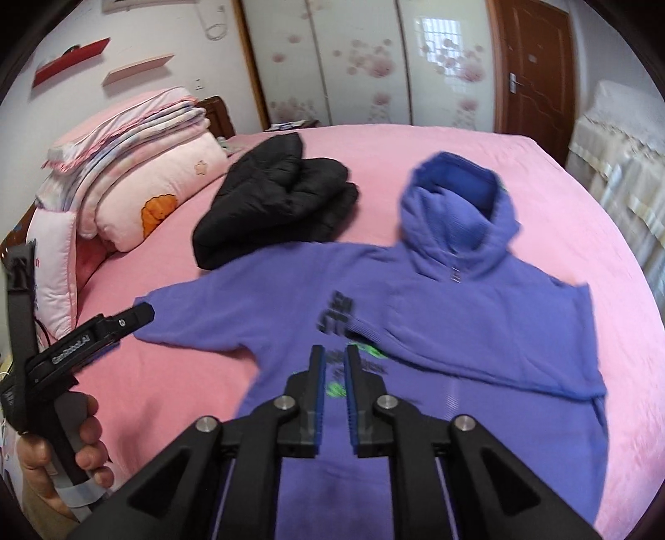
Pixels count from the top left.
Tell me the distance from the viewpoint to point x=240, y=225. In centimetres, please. 38.3 cm
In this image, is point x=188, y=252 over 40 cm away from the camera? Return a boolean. True
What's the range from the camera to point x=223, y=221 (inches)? 15.1 in
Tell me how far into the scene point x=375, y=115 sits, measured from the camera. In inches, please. 68.0 in
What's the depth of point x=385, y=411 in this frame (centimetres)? 7.4 cm
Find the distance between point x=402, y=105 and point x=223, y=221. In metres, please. 1.911 m
